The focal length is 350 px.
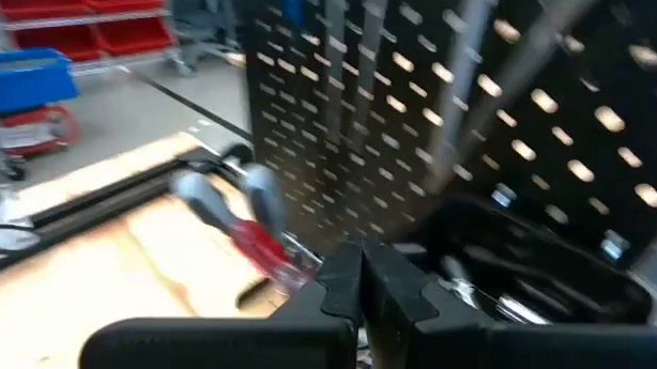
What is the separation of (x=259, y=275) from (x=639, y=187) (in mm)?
401

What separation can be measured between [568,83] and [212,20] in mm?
3925

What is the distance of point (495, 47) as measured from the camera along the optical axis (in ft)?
0.531

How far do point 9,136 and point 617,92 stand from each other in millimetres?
2737

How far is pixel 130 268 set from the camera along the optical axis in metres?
0.461

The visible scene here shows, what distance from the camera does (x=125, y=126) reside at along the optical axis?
242.9cm

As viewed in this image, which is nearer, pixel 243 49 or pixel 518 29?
pixel 518 29

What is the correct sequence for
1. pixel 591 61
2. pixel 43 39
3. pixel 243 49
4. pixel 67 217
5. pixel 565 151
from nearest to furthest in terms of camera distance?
pixel 591 61
pixel 565 151
pixel 243 49
pixel 67 217
pixel 43 39

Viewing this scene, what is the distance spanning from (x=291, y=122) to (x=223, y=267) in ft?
0.907

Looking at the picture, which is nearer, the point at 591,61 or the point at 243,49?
the point at 591,61

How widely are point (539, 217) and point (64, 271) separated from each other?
550mm

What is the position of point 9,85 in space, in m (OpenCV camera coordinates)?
(-1.766, -0.550, 1.875)

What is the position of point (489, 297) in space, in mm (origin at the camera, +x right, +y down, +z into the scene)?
(89, 63, 190)

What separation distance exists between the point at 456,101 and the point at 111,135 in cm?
265.0

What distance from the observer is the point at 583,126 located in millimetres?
154

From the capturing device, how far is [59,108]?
7.177 feet

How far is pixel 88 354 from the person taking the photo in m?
0.035

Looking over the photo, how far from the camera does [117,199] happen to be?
1.822 ft

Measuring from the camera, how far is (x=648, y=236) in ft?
0.513

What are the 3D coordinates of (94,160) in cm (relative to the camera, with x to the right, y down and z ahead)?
(-141.7, -14.2, 205.9)

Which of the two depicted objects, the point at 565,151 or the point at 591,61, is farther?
the point at 565,151

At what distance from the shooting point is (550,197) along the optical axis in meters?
0.176

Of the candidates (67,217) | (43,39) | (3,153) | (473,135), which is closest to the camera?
(473,135)
